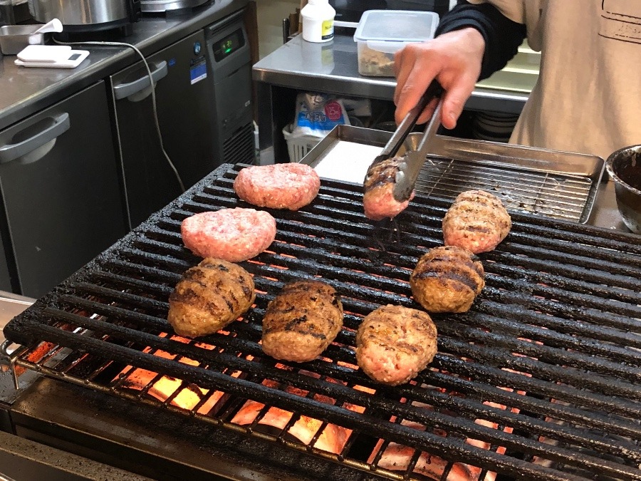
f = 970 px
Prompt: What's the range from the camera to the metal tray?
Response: 1.29 m

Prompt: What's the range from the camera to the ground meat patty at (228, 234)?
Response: 1.10 m

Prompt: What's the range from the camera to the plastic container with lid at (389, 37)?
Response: 1.77 m

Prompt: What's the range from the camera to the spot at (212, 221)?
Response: 1.11 m

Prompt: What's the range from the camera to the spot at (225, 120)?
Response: 2.16 m

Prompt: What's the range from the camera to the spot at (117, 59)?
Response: 1.70 m

